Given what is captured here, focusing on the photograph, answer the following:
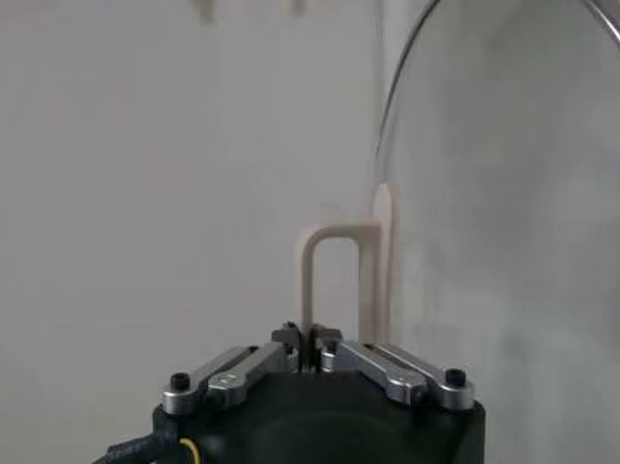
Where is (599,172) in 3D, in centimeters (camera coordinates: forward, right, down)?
(19.2, 12.9, -2.7)

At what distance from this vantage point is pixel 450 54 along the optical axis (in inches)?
13.58

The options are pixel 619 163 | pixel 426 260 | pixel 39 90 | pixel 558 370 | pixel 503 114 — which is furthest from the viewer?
pixel 39 90

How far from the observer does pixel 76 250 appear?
0.566m

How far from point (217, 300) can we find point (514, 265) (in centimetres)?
42.2

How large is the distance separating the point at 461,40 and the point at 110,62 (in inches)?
17.55

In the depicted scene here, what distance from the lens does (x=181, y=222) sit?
1.866 ft

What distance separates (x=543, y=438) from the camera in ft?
0.755

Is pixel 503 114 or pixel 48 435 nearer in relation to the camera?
pixel 503 114

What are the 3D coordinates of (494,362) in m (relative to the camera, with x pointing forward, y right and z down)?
(0.280, 0.121, 0.086)

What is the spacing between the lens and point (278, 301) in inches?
23.11

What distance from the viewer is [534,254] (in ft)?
0.779

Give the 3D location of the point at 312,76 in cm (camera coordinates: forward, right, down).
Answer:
(55.4, 0.2, -20.7)

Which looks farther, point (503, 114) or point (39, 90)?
point (39, 90)

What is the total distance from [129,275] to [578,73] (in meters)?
0.551

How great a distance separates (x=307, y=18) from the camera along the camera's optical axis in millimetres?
545

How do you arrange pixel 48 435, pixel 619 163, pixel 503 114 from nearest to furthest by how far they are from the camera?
1. pixel 619 163
2. pixel 503 114
3. pixel 48 435

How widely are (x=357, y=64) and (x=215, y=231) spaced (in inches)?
11.61

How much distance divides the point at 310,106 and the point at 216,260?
24.7 centimetres

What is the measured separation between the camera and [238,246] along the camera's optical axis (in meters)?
0.576

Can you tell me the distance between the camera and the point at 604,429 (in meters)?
0.190

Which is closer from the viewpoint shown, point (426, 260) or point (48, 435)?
point (426, 260)

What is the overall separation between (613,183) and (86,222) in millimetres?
583
